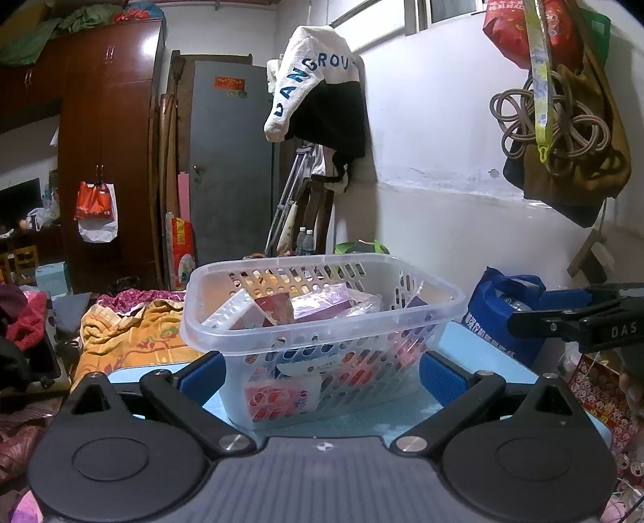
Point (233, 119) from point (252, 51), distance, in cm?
83.2 cm.
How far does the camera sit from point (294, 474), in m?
0.050 m.
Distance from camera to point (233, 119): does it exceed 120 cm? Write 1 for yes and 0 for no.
1
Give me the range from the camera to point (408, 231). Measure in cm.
114.7 cm.
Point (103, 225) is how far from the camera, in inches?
67.9 in.
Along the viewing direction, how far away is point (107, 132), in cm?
154.5 cm.
